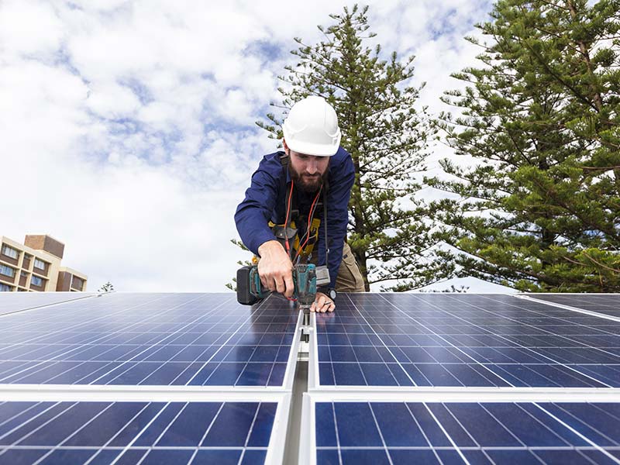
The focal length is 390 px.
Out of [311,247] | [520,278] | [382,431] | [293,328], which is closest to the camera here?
[382,431]

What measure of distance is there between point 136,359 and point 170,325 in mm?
701

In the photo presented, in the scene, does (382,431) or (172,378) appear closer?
(382,431)

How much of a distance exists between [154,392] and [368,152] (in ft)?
44.3

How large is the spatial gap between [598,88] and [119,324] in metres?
12.2

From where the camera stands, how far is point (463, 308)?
2914 mm

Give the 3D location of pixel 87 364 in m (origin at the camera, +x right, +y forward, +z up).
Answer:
(-0.90, 1.58, -0.53)

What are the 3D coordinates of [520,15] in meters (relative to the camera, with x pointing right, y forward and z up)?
(5.78, 10.75, 5.97)

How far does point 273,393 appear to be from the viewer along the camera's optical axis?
4.10 ft

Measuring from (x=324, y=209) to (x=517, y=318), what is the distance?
5.44 feet

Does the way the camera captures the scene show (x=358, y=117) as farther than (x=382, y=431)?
Yes

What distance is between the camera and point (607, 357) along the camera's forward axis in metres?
1.75

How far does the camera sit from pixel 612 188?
10.3 metres

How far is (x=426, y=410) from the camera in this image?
3.88 ft

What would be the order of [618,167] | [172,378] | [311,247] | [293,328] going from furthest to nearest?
1. [618,167]
2. [311,247]
3. [293,328]
4. [172,378]

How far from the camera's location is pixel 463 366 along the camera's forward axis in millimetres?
1553

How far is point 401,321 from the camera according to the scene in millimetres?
2385

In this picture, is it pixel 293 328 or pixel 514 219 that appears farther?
pixel 514 219

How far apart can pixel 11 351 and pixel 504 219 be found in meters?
14.1

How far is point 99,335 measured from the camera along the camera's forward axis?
81.0 inches

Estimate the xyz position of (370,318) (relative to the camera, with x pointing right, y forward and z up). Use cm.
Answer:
(38, 246, -54)

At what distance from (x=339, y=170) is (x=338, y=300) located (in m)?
1.11

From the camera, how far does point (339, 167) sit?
11.0ft
